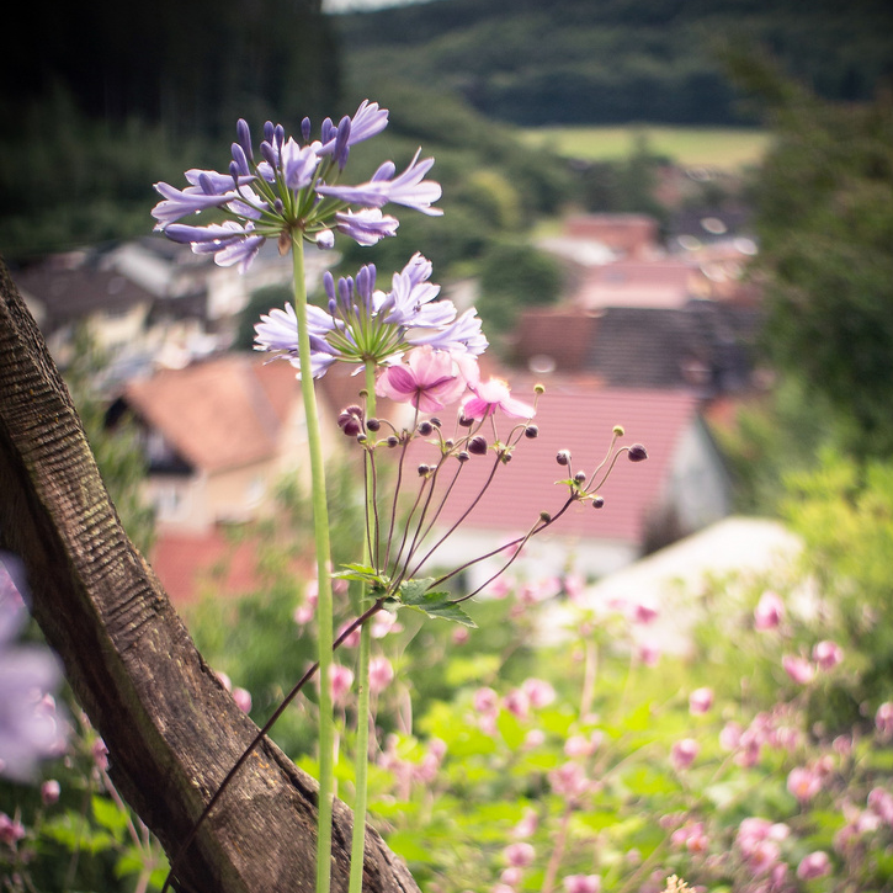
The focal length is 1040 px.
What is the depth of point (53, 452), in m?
0.768
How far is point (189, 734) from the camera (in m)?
0.804
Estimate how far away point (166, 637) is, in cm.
81.6
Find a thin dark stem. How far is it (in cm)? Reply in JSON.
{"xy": [230, 777], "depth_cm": 78.6}
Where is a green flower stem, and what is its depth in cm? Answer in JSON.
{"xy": [325, 702], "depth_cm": 64.8}
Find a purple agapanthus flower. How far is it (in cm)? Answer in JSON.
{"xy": [292, 191], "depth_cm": 63.7}
